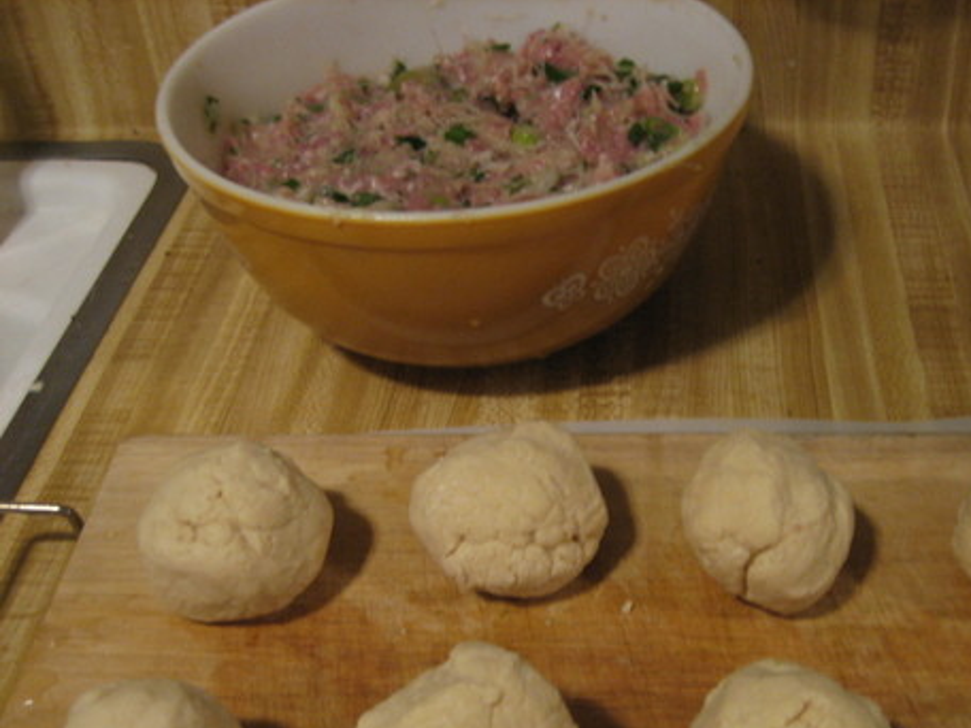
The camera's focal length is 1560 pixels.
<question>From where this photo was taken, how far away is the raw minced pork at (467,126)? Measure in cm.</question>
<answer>65.7</answer>
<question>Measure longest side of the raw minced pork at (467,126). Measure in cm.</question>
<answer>20.0</answer>
